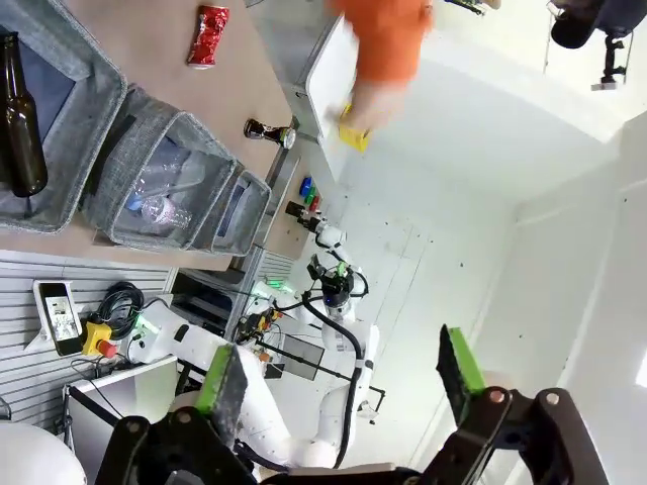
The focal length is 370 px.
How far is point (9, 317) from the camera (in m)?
0.503
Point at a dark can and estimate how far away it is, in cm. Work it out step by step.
Location: (265, 130)
Edge pixels: (244, 125), (295, 139)
Size in the image = √((295 − 244)² + (139 − 125)²) = 53 px
Physical size ≈ 14.3 cm
Depth = focal length × physical size / size in the image = 370 × 14.3 / 53 = 99.8 cm
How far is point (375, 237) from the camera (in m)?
3.665
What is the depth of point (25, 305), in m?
0.542
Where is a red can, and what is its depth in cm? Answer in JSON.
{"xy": [209, 20], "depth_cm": 54.7}
